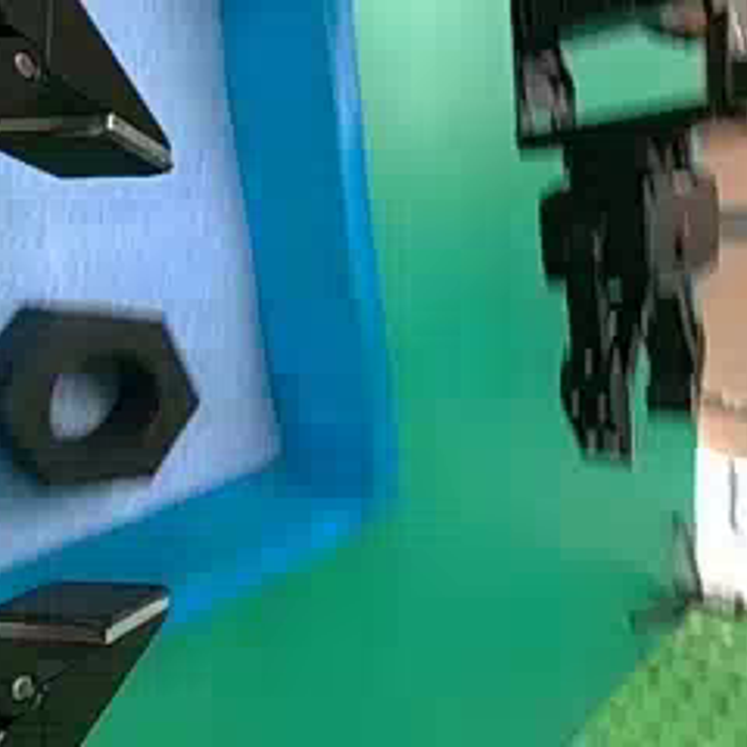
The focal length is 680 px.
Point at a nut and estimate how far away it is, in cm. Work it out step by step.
Position in the image: (132, 446)
Edges: (73, 487), (85, 310)
Size in the image = √((85 − 73)² + (487 − 310)²) = 177 px
Physical size ≈ 9.0 cm
Distance = focal length × physical size ÷ size in the image = 680 × 9.0 ÷ 177 = 34.6 cm
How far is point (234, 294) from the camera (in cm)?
42.3
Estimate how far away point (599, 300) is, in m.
0.280
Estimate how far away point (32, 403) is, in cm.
31.5
